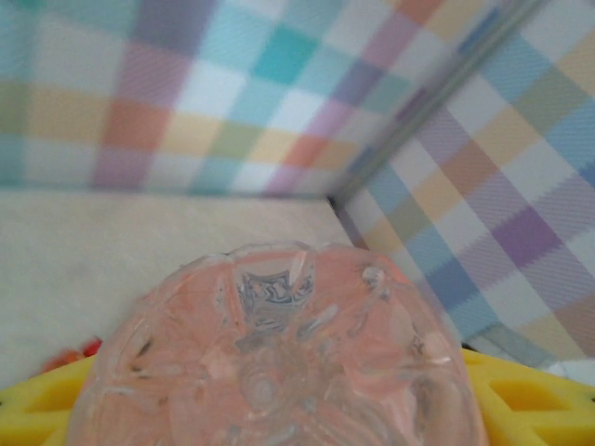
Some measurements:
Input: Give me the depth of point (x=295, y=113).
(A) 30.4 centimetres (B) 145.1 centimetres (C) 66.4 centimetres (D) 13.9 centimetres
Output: C
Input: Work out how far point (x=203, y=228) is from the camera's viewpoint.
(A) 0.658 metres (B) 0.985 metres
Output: A
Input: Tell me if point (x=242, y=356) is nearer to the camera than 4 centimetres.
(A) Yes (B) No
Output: B
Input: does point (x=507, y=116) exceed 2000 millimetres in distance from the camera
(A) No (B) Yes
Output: A
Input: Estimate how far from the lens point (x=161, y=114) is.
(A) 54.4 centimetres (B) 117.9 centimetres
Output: A
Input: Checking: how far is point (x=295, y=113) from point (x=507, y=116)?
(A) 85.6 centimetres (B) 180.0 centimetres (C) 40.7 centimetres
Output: C
